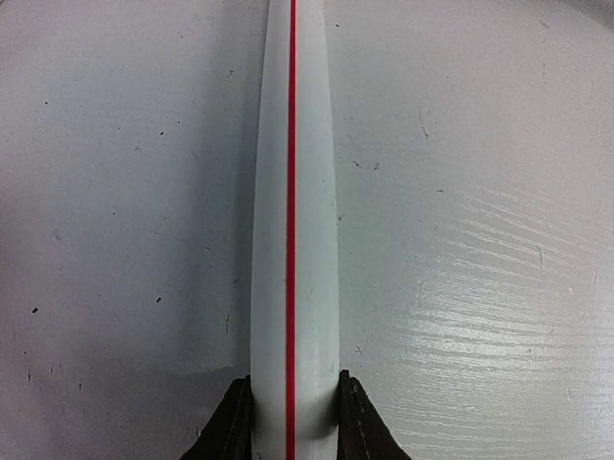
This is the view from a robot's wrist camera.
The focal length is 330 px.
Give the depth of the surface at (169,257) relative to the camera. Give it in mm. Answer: Approximately 113 mm.
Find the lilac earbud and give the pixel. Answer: This photo doesn't show any lilac earbud.
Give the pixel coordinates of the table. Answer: (480,240)
